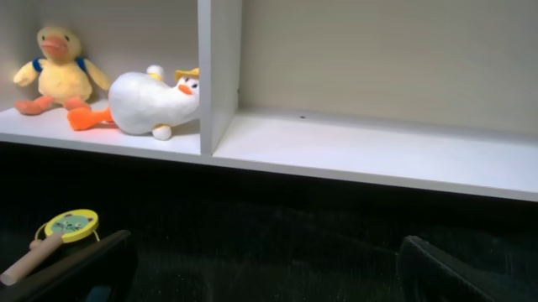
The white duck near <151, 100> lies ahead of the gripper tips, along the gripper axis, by 215 millimeters.
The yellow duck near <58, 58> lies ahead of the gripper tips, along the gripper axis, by 302 millimeters.
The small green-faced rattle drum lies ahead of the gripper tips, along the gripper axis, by 109 millimeters.
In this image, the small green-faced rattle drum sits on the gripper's left.
